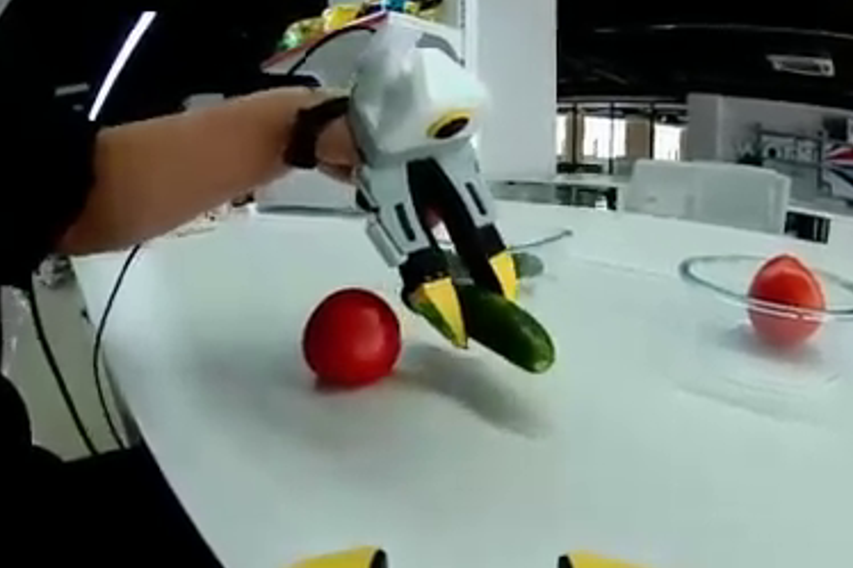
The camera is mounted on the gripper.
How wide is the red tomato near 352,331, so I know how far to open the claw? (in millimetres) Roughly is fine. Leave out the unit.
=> 66
